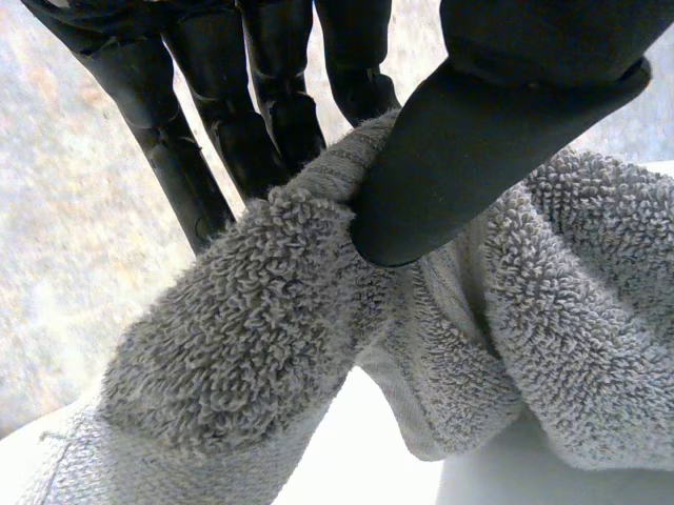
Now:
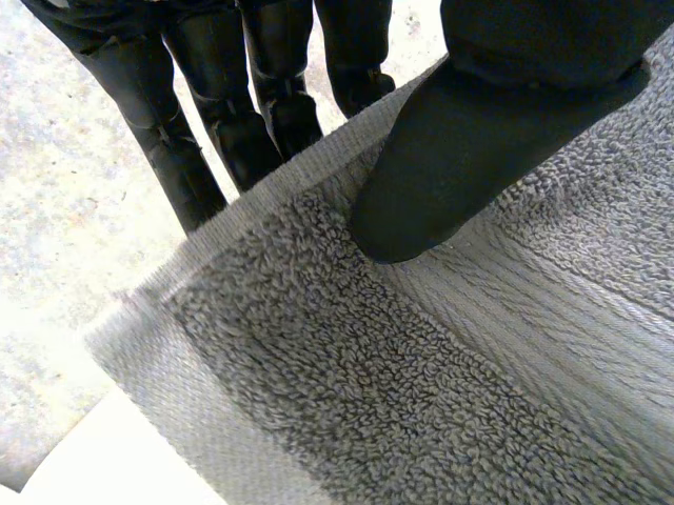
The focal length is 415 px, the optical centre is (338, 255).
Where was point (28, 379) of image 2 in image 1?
[39, 364]
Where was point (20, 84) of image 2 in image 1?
[133, 168]
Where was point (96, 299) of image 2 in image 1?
[112, 324]
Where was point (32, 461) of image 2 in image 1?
[9, 426]
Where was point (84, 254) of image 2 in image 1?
[120, 290]
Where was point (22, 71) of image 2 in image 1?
[139, 160]
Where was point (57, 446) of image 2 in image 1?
[31, 424]
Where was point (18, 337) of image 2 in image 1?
[47, 331]
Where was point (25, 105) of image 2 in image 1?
[130, 181]
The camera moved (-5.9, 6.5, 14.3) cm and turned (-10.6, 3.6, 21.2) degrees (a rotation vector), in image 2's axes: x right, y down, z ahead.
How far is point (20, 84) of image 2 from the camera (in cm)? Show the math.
Same point in image 1: (133, 168)
Lens distortion: small
With the camera's turn undone = (133, 168) rotated by (10.6, -3.6, -21.2) degrees = (57, 175)
Disparity in y = 175 − 84 = 91 px
Pixels from centre = 175 − 255 = -80 px
Depth = (focal length × move down − pixels from centre × move ahead) / disparity = (415 × 6.5 − (-80) × 14.3) / 91 = (2697.5 − (-1144)) / 91 = 3841.5 / 91 = 42.2 cm
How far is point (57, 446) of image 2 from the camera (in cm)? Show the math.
Same point in image 1: (31, 424)
Lens distortion: small
With the camera's turn undone = (31, 424) rotated by (10.6, -3.6, -21.2) degrees = (83, 445)
Disparity in x = 83 − 57 = 26 px
Pixels from centre = 83 − 338 = -255 px
Depth = (focal length × move right − pixels from centre × move ahead) / disparity = (415 × (-5.9) − (-255) × 14.3) / 26 = (-2448.5 − (-3646.5)) / 26 = 1198 / 26 = 46.1 cm
